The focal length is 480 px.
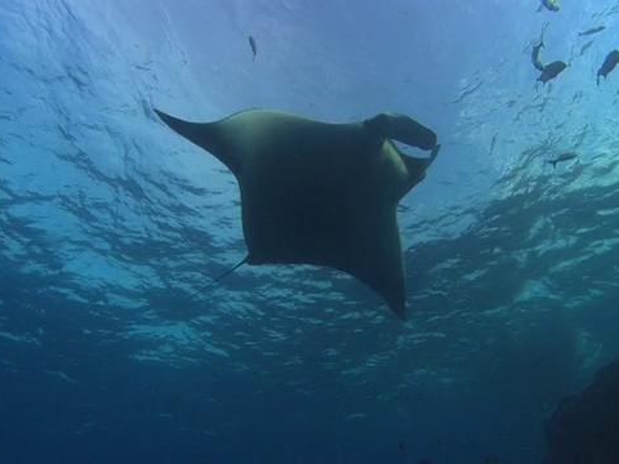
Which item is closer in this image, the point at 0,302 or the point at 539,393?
the point at 0,302

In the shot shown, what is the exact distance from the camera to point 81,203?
48.1 ft

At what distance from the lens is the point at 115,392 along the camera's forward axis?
29.4 metres

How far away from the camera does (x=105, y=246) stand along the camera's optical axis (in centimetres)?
1644

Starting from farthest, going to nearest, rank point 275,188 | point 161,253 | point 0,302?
point 0,302, point 161,253, point 275,188

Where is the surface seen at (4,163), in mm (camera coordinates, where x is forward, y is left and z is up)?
(13633, 8285, 1879)

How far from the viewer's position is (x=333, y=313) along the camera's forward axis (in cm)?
1979

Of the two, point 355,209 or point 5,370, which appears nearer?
point 355,209

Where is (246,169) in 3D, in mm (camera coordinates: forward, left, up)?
(6039, 769, 775)

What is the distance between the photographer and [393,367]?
83.6ft

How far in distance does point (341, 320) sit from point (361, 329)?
1.41m

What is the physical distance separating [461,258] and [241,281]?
310 inches

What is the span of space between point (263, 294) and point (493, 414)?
25.4 m

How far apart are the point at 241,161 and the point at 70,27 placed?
6.85 meters

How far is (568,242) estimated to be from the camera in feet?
56.2

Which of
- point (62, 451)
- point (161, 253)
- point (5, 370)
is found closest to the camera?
point (161, 253)

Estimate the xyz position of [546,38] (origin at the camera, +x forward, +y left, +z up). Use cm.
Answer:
(1021, -513, 420)

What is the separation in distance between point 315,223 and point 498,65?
22.9ft

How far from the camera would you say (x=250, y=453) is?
42.2 meters

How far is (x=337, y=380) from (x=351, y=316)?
8491 millimetres

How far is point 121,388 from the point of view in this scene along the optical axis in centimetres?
2879

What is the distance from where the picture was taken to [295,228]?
6.64 meters
